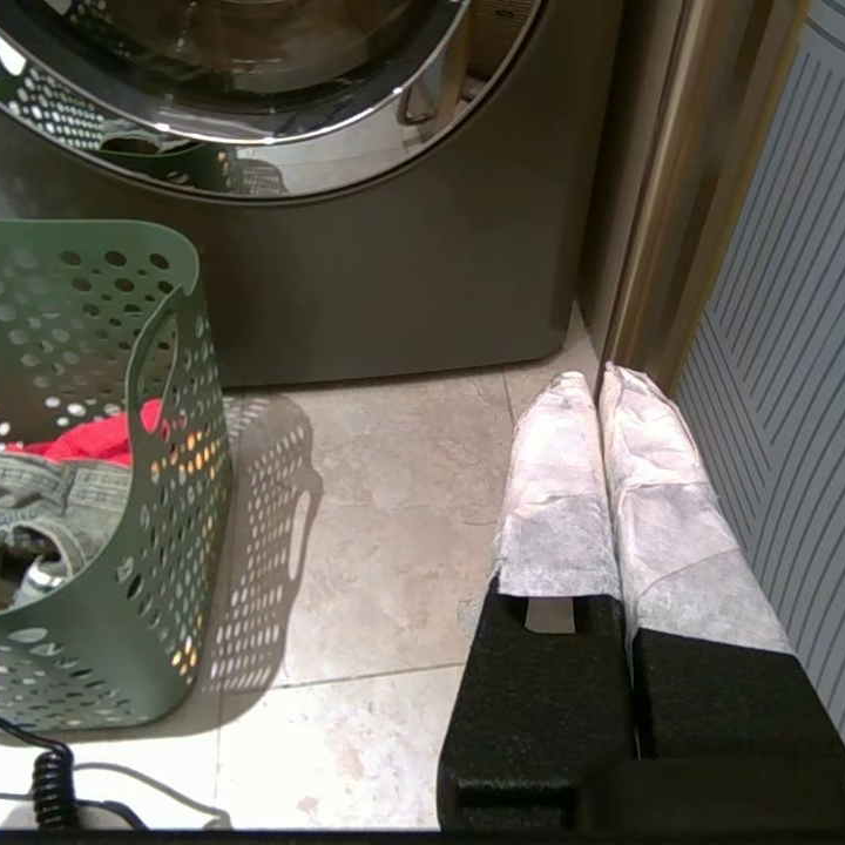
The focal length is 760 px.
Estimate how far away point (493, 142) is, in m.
0.739
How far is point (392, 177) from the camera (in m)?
0.740
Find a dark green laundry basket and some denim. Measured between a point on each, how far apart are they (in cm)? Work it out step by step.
Dark green laundry basket: at (6, 326), depth: about 72.8 cm
Denim: at (42, 508), depth: about 64.0 cm
Difference across the image: about 18.8 cm
Depth difference = 72.8 - 64.0 = 8.8 cm
Straight-line distance = sqrt(difference across the image^2 + depth difference^2) = sqrt(18.8^2 + 8.8^2) = 20.8 cm
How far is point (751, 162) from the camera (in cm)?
40.1
